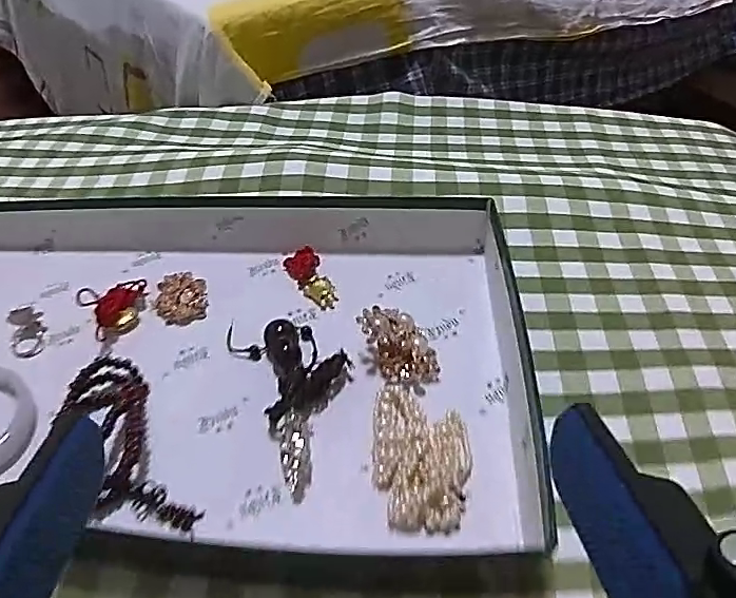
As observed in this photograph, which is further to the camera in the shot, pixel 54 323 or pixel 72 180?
pixel 72 180

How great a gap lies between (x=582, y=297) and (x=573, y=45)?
623mm

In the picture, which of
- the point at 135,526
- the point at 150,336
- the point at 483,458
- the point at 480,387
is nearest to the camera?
the point at 135,526

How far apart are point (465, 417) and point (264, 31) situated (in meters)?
0.440

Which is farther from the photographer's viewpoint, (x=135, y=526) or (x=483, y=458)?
(x=483, y=458)

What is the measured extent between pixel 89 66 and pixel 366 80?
0.506 meters

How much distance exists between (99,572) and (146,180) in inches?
11.55

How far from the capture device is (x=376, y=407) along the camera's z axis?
11.12 inches

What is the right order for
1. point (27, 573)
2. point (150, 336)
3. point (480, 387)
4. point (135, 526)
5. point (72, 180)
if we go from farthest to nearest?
point (72, 180)
point (150, 336)
point (480, 387)
point (135, 526)
point (27, 573)

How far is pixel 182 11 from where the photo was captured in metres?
0.573

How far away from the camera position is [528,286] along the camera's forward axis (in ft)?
1.149

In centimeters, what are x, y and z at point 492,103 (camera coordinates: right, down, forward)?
(11.5, -17.4, 56.0)

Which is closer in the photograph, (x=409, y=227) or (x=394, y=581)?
(x=394, y=581)

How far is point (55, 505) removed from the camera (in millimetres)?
91

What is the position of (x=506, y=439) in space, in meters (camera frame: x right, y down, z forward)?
(0.060, 0.061, 0.272)

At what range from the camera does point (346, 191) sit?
16.33 inches

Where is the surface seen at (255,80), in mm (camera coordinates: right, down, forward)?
(-102, -200, 565)

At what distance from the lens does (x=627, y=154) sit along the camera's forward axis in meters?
0.506

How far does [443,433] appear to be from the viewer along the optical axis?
0.859ft

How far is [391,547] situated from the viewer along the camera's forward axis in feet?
0.768

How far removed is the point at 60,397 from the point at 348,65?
1.533ft

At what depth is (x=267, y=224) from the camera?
36.4 cm

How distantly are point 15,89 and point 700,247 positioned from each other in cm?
223.8
